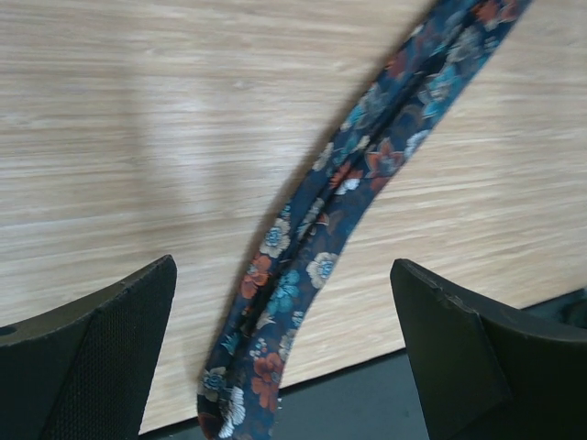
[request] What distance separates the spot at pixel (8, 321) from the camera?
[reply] Approx. 17.8 cm.
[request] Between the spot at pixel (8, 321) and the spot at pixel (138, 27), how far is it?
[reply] Approx. 16.0 cm.
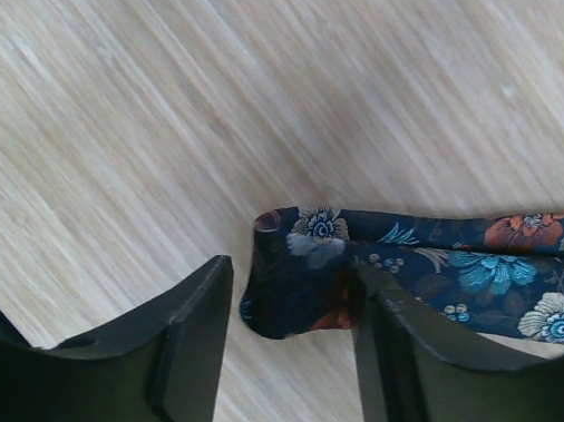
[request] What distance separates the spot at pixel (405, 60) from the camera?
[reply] Approx. 15.5 cm.
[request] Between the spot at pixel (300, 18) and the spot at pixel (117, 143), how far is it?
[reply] Approx. 8.0 cm.
